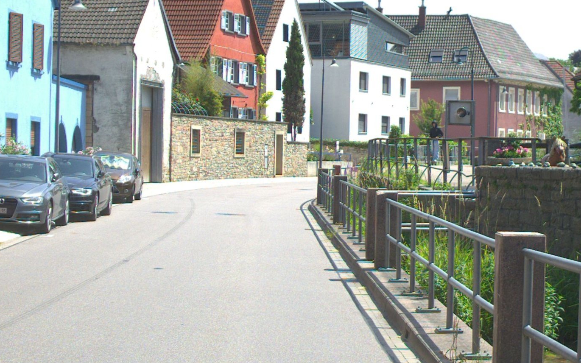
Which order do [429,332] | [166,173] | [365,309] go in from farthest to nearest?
[166,173] → [365,309] → [429,332]

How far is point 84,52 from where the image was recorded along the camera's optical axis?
57.3 m

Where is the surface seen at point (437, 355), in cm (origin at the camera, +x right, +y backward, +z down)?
(126, -1240, 148)

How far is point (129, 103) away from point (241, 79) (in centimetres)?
1951

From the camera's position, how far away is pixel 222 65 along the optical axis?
225 ft

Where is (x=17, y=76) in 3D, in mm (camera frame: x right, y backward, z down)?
(-7903, -42147, -3003)

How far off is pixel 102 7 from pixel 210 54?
46.8 feet

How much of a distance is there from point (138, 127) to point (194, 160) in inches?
281

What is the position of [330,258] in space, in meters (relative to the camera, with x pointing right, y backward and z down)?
(0.66, -24.07, 1.28)

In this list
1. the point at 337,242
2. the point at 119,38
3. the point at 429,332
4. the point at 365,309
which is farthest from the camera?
the point at 119,38

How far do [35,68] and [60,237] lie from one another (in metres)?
18.9

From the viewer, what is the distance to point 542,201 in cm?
1987

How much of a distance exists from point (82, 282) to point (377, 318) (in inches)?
176

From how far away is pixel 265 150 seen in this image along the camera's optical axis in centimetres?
7272

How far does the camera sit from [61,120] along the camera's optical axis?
161 ft

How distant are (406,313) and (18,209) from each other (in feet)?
43.2

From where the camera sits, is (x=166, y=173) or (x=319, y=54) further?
(x=319, y=54)

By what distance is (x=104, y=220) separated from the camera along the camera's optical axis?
32563mm

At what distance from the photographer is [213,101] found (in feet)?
225

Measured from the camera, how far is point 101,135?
57345 mm

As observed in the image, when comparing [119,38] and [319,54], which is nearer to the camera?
[119,38]

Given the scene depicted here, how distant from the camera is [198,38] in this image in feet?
243

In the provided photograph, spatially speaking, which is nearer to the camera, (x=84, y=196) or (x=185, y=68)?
(x=84, y=196)
